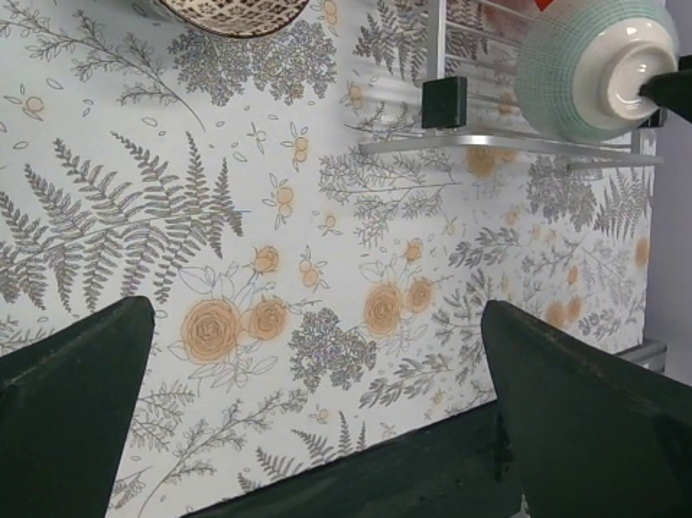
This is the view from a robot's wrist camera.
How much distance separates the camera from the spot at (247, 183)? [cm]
The spot at (247, 183) sits about 35.1 centimeters away.
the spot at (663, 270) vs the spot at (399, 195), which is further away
the spot at (663, 270)
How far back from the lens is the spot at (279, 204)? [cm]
The spot at (279, 204) sits about 36.8 centimeters away.
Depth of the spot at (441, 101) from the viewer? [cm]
Roughly 34.9 centimeters.
